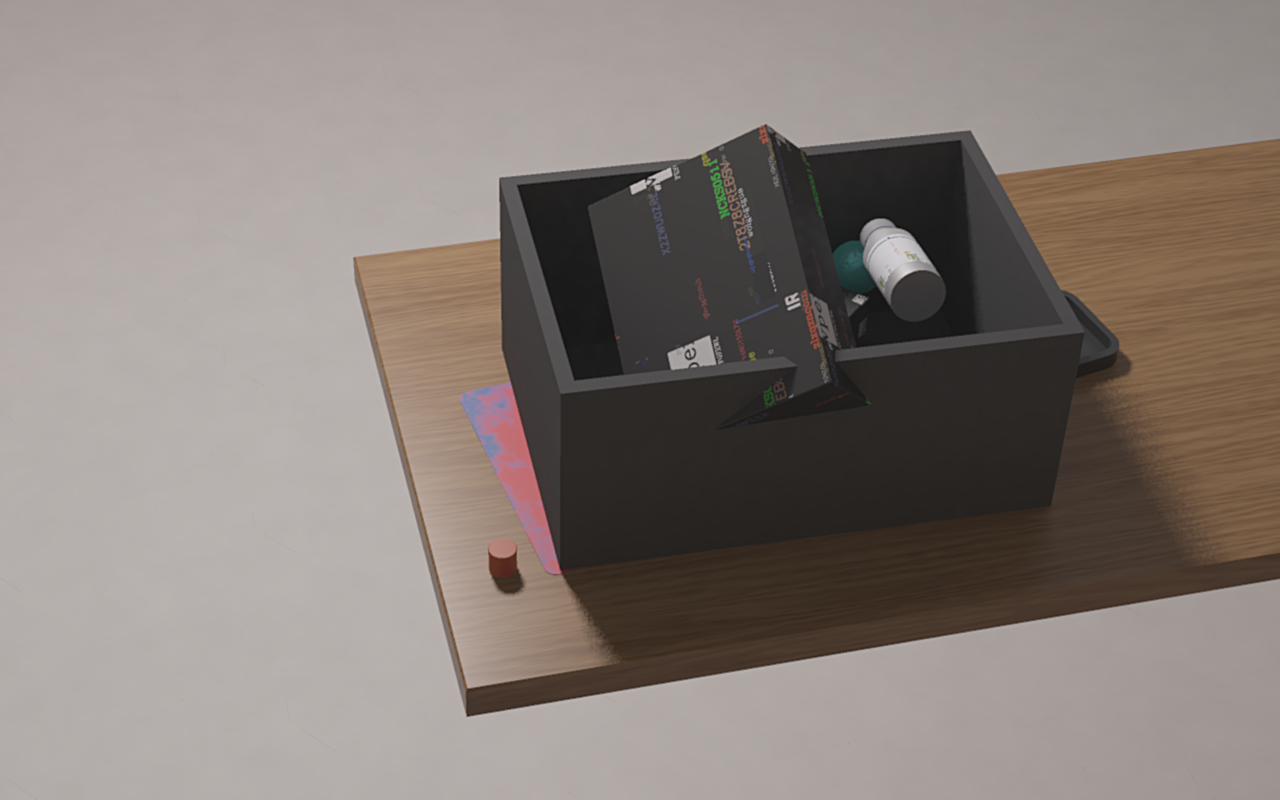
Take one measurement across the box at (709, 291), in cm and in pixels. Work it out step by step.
Physical size ~ 16.7 cm
Edges: (612, 317), (833, 260)
Size in pixels = sqrt((833 - 612)**2 + (317 - 260)**2) = 228 px
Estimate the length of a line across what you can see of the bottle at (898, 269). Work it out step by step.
Physical size ~ 4.2 cm
Edges: (877, 284), (923, 253)
Size in pixels = sqrt((923 - 877)**2 + (284 - 253)**2) = 55 px
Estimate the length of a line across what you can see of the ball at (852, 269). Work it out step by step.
Physical size ~ 4.2 cm
Edges: (844, 243), (861, 293)
Size in pixels = sqrt((861 - 844)**2 + (293 - 243)**2) = 53 px
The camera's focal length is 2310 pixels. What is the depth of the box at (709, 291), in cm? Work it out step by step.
Distance from the camera = focal length * physical size / size in pixels = 2310 * 16.7 / 228 = 169.2 cm
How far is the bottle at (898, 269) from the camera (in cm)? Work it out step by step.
Distance from the camera = focal length * physical size / size in pixels = 2310 * 4.2 / 55 = 176.4 cm
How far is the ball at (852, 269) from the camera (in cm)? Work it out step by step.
Distance from the camera = focal length * physical size / size in pixels = 2310 * 4.2 / 53 = 183.1 cm
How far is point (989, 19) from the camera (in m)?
3.656
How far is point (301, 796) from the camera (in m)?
2.432
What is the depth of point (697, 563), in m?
1.704
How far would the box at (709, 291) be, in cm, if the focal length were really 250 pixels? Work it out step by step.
Distance from the camera = focal length * physical size / size in pixels = 250 * 16.7 / 228 = 18.3 cm
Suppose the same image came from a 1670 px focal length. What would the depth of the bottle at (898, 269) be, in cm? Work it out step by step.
Distance from the camera = focal length * physical size / size in pixels = 1670 * 4.2 / 55 = 127.5 cm
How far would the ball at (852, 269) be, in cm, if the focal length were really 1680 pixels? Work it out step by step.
Distance from the camera = focal length * physical size / size in pixels = 1680 * 4.2 / 53 = 133.1 cm
